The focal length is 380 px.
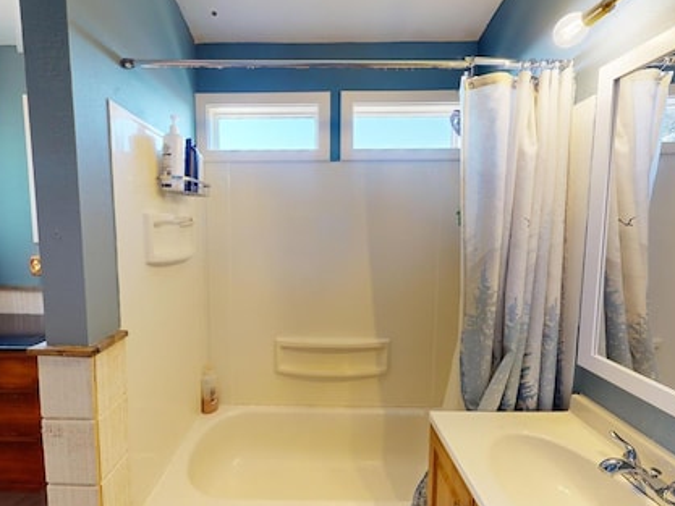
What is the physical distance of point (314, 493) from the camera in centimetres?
190

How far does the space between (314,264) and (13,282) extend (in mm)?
1673

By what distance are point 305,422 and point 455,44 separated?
7.54 ft

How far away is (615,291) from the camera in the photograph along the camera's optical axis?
1136 millimetres

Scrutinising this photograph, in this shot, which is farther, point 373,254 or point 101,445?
point 373,254

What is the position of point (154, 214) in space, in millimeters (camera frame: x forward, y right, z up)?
(1422, -722, 151)

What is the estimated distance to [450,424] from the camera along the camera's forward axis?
4.04 feet

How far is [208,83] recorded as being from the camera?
2.08 m

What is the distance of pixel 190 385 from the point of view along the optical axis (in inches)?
73.3

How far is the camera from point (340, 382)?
2.21m

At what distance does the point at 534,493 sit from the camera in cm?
103

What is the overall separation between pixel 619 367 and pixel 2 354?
2180 millimetres

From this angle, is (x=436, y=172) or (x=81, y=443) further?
(x=436, y=172)

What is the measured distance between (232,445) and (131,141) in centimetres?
168

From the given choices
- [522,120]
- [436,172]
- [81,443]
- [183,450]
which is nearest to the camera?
[81,443]

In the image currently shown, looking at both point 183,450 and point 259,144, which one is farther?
point 259,144

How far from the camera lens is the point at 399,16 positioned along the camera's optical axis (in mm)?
1916

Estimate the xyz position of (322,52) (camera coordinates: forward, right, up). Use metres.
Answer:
(2.13, -0.09, 1.12)

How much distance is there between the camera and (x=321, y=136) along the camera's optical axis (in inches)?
83.3

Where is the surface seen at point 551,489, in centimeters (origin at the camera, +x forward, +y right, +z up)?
(106, 57, -64)

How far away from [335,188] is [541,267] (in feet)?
3.76

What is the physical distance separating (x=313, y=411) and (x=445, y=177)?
5.02ft

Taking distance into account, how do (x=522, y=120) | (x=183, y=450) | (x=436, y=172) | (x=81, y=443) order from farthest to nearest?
(x=436, y=172), (x=183, y=450), (x=522, y=120), (x=81, y=443)
